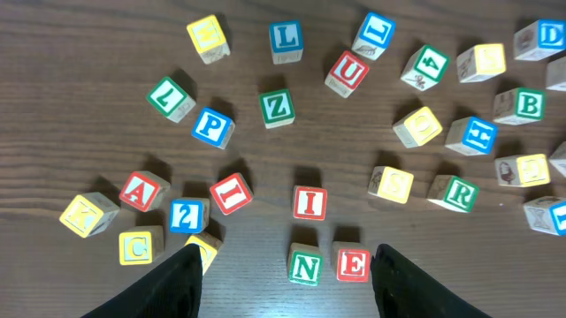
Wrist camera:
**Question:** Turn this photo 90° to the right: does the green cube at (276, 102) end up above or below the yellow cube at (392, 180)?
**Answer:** above

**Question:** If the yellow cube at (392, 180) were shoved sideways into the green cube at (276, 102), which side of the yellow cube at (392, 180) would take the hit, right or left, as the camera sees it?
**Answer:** left

